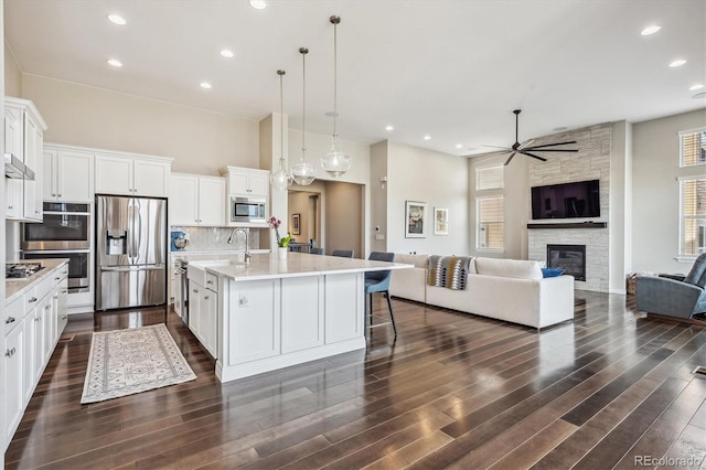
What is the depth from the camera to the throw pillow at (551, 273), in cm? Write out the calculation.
Edges: (542, 273), (564, 271)
Actual size across the line of sight ≈ 30.2 cm
Size in pixels = √((564 - 542)² + (273 - 271)²) = 22 px
Focal length ≈ 360 px
Distance = focal length · actual size / size in pixels = 360 · 30.2 / 22 = 494.2 cm
